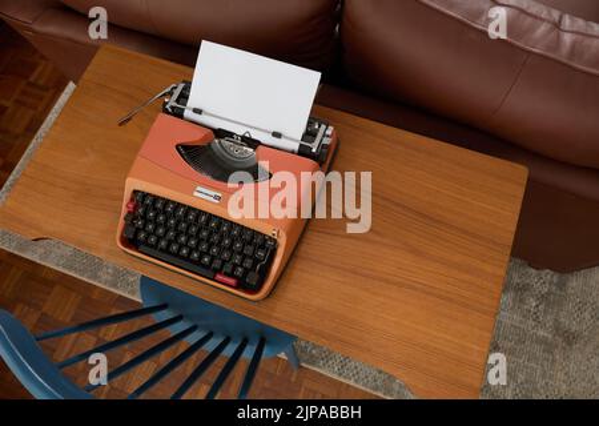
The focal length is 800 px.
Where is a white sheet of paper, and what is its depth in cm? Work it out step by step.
Pixel: (252, 91)
Edges: (193, 77), (310, 105)
Span in the image = sqrt((310 - 193)**2 + (105 - 77)**2) = 120 px
Real span ~ 20.2 cm
Distance = focal length * real span / span in the image = 800 * 20.2 / 120 = 134.7 cm
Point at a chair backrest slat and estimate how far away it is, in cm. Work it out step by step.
Pixel: (103, 321)
Edges: (36, 338), (168, 305)
Span in the image = sqrt((168 - 36)**2 + (338 - 305)**2) = 136 px
Real span ~ 24.9 cm
Distance = focal length * real span / span in the image = 800 * 24.9 / 136 = 146.5 cm
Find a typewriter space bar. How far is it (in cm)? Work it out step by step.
Pixel: (176, 261)
Edges: (137, 246), (213, 276)
Span in the image = sqrt((213 - 137)**2 + (276 - 246)**2) = 82 px
Real span ~ 14.1 cm
Distance = focal length * real span / span in the image = 800 * 14.1 / 82 = 137.6 cm
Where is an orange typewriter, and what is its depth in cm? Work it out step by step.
Pixel: (218, 196)
Edges: (123, 204), (317, 188)
Span in the image = sqrt((317 - 123)**2 + (204 - 188)**2) = 195 px
Real span ~ 33.9 cm
Distance = focal length * real span / span in the image = 800 * 33.9 / 195 = 139.1 cm
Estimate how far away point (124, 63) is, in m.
1.529
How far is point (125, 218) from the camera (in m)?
1.403
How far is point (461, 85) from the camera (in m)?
1.383
